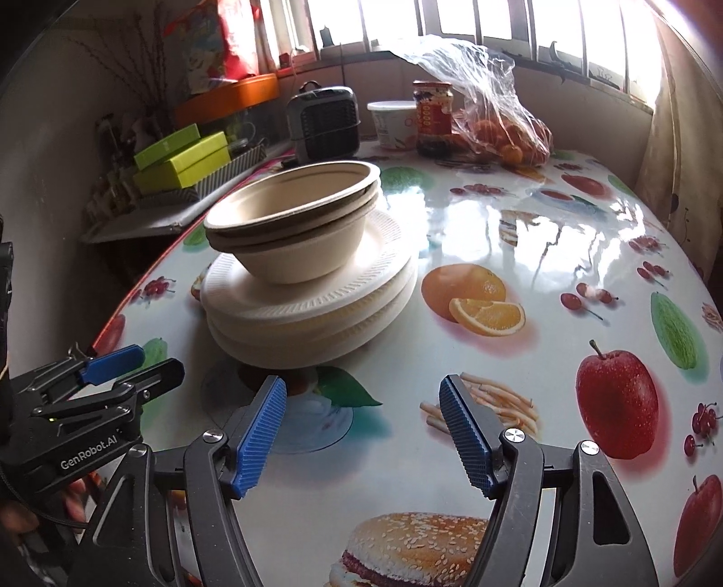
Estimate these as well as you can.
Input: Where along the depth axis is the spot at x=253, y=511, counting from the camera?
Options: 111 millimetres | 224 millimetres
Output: 111 millimetres
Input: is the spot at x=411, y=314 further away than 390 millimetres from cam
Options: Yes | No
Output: No
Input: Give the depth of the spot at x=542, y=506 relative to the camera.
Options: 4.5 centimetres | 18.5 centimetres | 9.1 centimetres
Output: 9.1 centimetres
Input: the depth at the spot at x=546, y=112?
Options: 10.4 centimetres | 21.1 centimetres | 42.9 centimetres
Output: 42.9 centimetres
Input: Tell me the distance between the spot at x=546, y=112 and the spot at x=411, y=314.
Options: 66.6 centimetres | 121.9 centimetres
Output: 66.6 centimetres
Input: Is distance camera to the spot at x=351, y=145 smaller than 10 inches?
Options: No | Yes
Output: No
